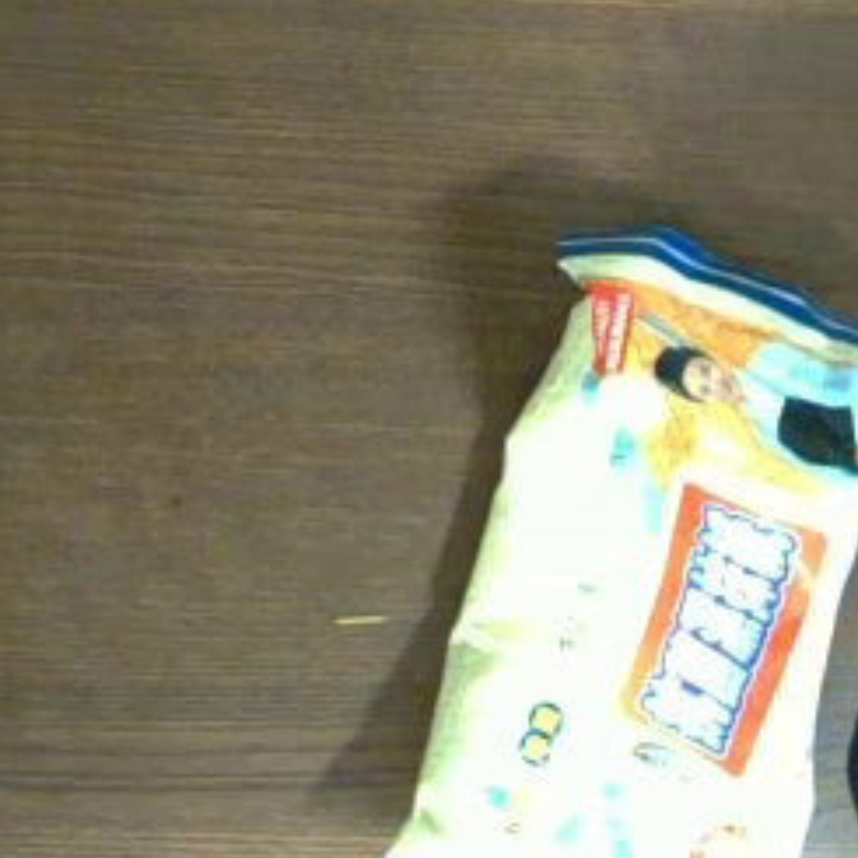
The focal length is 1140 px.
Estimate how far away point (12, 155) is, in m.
0.383
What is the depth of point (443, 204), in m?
0.390
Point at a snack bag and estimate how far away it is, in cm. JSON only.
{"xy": [730, 425], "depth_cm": 33.8}
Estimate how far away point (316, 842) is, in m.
0.366
